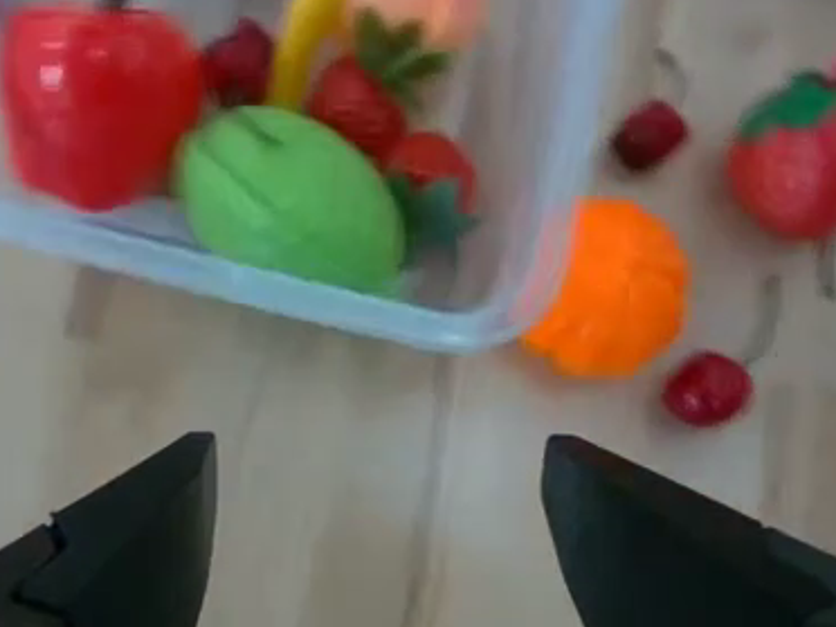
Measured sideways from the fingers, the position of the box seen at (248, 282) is 2.6 cm to the left.
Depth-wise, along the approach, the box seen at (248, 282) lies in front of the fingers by 6.1 cm.
